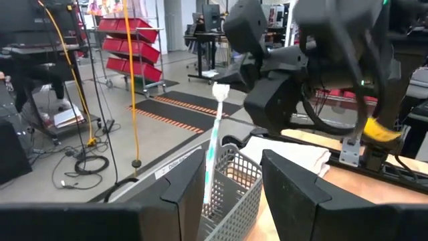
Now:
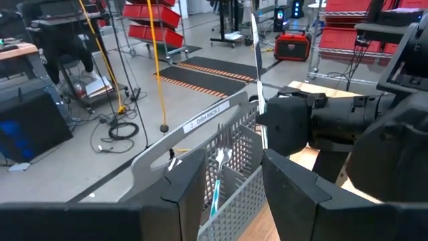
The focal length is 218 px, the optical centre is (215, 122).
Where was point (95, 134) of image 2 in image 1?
[58, 167]
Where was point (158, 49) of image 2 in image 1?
[136, 82]
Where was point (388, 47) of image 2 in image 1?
[347, 94]
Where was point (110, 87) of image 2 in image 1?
[81, 118]
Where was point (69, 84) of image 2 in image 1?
[36, 113]
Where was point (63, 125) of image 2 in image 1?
[23, 157]
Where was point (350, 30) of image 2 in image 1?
hidden
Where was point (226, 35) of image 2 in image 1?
[203, 73]
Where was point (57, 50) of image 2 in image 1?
[26, 78]
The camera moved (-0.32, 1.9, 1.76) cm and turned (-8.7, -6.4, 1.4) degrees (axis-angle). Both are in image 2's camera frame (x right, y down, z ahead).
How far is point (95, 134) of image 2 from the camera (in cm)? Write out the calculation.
In image 1: (58, 167)
Lens distortion: small
Without the rotation = (58, 167) rotated by (8.7, 6.4, -1.4) degrees = (96, 135)
Disparity in x = 96 − 95 = 1 px, too small to triangulate
Depth by eye ≈ 208.2 cm
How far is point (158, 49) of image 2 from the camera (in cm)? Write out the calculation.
In image 1: (136, 82)
Lens distortion: small
Without the rotation = (136, 82) rotated by (8.7, 6.4, -1.4) degrees = (159, 50)
Disparity in x = 159 − 158 = 1 px, too small to triangulate
Depth by eye ≈ 356.5 cm
